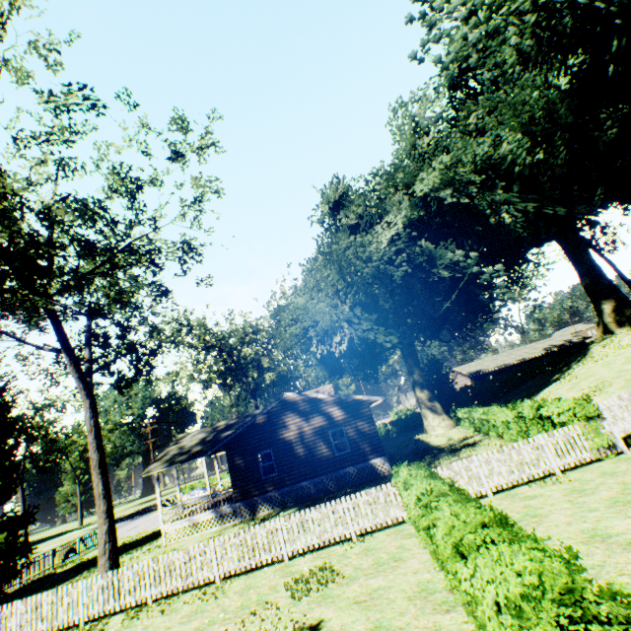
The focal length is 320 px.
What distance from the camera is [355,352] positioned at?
102 feet

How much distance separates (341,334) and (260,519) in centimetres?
1452

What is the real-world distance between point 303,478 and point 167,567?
10.2m

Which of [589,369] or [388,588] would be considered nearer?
[388,588]

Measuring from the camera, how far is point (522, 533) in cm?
451

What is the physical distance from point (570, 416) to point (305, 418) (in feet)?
47.3

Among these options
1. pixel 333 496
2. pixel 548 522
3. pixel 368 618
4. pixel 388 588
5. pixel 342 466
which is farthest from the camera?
pixel 342 466

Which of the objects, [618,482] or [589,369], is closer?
[618,482]

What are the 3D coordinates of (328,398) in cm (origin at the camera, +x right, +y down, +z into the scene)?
(92, 574, 2173)

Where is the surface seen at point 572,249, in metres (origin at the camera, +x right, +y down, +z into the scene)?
(22.56, -5.76, 27.72)

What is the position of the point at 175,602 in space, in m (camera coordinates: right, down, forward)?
(-4.73, 9.67, 10.62)

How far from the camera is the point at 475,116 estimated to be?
27.1 meters

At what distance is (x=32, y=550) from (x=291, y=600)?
23.0 metres

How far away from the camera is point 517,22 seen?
8.72 metres

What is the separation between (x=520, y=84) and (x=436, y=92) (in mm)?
17063

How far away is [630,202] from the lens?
22656 mm

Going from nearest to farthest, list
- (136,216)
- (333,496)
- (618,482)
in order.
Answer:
(618,482) < (136,216) < (333,496)

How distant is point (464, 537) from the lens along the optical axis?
15.8 ft

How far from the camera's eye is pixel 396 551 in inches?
364

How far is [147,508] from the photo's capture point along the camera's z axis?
52.2 m

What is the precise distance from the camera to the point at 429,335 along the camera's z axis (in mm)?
24984

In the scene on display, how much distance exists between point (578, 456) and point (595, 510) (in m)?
3.78

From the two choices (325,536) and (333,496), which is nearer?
(325,536)
